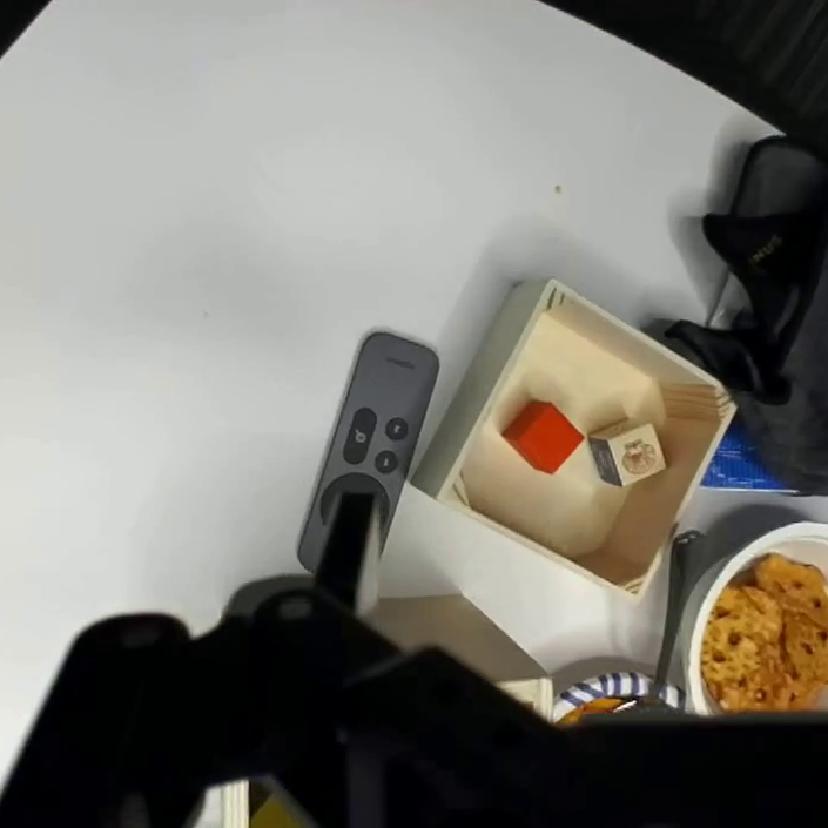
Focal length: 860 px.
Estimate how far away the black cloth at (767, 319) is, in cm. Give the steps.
Physical size ≈ 17.7 cm
Edge pixels: (732, 207), (823, 493)
Apparent size = √((823 − 732)² + (493 − 207)²) = 300 px
Distance from the camera = focal length × physical size ÷ apparent size = 860 × 17.7 ÷ 300 = 50.7 cm
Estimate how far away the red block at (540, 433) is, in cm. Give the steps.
Physical size ≈ 3.6 cm
Edge pixels: (520, 413), (565, 458)
Apparent size = √((565 − 520)² + (458 − 413)²) = 64 px
Distance from the camera = focal length × physical size ÷ apparent size = 860 × 3.6 ÷ 64 = 48.4 cm
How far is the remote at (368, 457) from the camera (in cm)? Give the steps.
Physical size ≈ 4.8 cm
Edge pixels: (327, 445), (408, 470)
Apparent size = √((408 − 327)² + (470 − 445)²) = 85 px
Distance from the camera = focal length × physical size ÷ apparent size = 860 × 4.8 ÷ 85 = 48.6 cm
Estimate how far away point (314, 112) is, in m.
0.47
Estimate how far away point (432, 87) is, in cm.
49.0
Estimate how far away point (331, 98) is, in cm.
47.6
